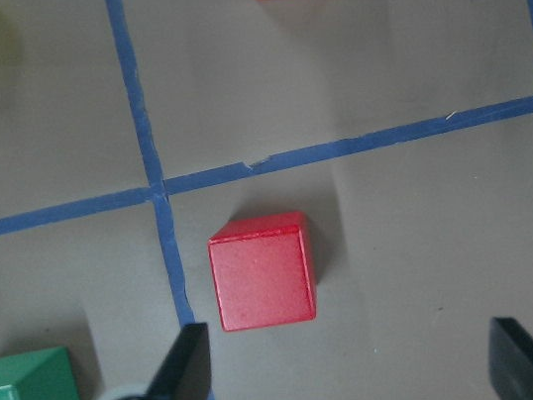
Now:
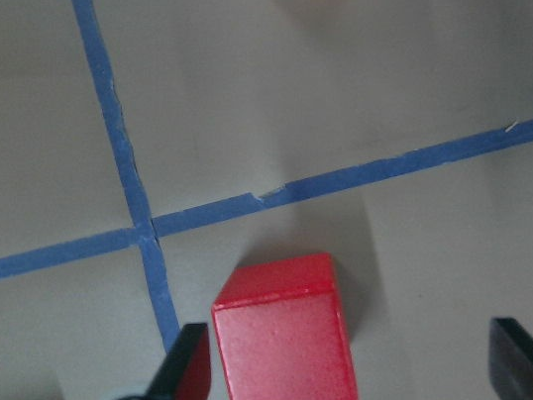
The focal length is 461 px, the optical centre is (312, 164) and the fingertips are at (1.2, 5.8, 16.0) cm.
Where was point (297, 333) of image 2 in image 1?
[271, 262]
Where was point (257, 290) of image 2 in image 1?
[242, 230]
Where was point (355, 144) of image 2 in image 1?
[326, 126]
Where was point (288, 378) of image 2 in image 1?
[263, 296]
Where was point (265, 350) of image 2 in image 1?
[246, 274]
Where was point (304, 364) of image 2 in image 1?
[276, 286]
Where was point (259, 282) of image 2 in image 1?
[244, 227]
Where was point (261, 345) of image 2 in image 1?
[243, 270]
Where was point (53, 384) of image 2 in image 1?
[80, 311]
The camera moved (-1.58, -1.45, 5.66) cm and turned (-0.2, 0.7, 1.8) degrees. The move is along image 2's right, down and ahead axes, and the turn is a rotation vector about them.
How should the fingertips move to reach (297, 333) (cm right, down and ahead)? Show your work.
Match in image 1: (271, 262)
Lens distortion: small
With the camera's turn undone = (271, 262) rotated by (0.2, -0.7, -1.8) degrees = (268, 262)
Shift in y = 262 - 333 = -71 px
Pixels from centre = 262 - 164 = 98 px
Depth = (focal length * move down - pixels from centre * move ahead) / shift = (461 * (-1.45) - 98 * 5.66) / (-71) = (-668.45 - 554.68) / (-71) = -1223.13 / (-71) = 17.2 cm
Right of the camera = (x - centre x) * depth / focal length = (297 - 312) * 17.2 / 461 = -0.6 cm
Down from the camera = (y - centre y) * depth / focal length = (333 - 164) * 17.2 / 461 = 6.3 cm
Offset = (right, down, depth) - fingertips = (-0.6, 6.3, 17.2) - (1.2, 5.8, 16.0) = (-1.8, 0.5, 1.2) cm
If I closed now, would that point be between the fingertips? maybe
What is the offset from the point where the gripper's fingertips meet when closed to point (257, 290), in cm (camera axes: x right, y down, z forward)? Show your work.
Match in image 1: (242, 230)
Lens distortion: small
With the camera's turn undone = (242, 230) rotated by (0.2, -0.7, -1.8) degrees = (238, 231)
Shift in y = 231 - 290 = -59 px
Pixels from centre = 231 - 164 = 67 px
Depth = (focal length * move down - pixels from centre * move ahead) / shift = (461 * (-1.45) - 67 * 5.66) / (-59) = (-668.45 - 379.22) / (-59) = -1047.67 / (-59) = 17.8 cm
Right of the camera = (x - centre x) * depth / focal length = (257 - 312) * 17.8 / 461 = -2.1 cm
Down from the camera = (y - centre y) * depth / focal length = (290 - 164) * 17.8 / 461 = 4.9 cm
Offset = (right, down, depth) - fingertips = (-2.1, 4.9, 17.8) - (1.2, 5.8, 16.0) = (-3.3, -0.9, 1.8) cm
If I closed now, would that point be between the fingertips? no
